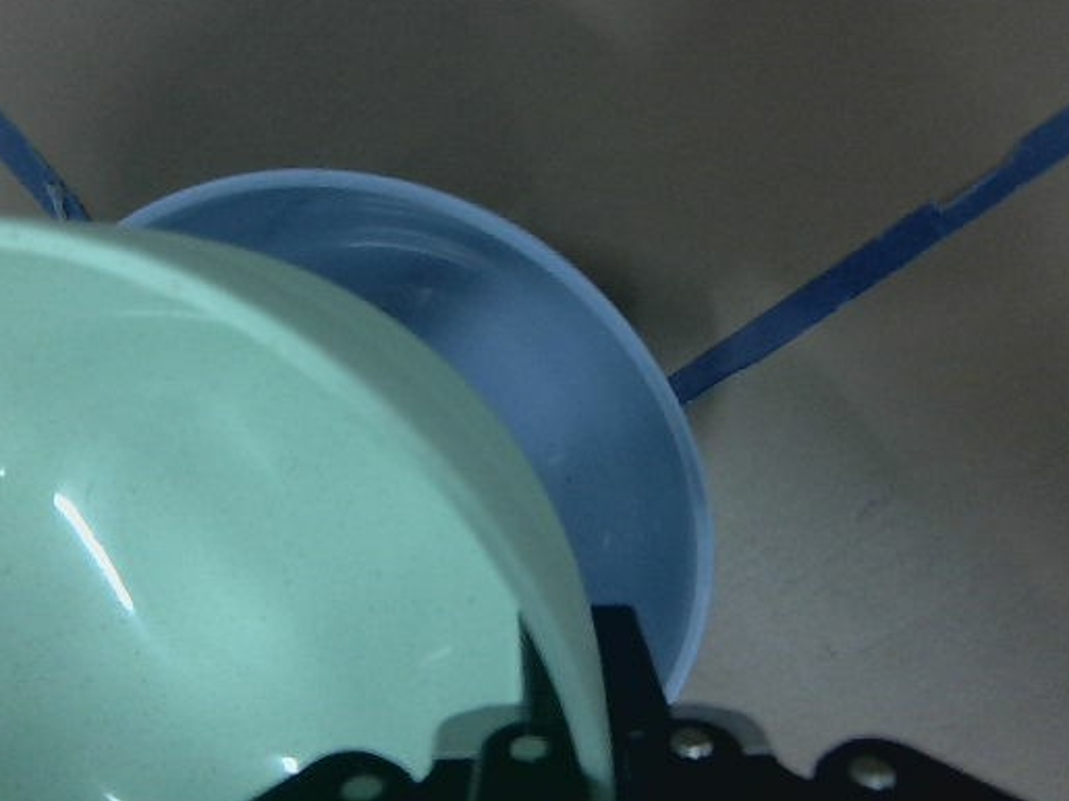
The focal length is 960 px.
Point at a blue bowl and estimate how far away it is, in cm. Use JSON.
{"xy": [495, 301], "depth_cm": 23.2}
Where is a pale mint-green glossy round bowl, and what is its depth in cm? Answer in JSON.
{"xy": [181, 534], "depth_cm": 18.2}
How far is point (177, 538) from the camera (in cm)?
18.3
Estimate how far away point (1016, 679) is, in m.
0.256
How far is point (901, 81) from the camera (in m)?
0.220
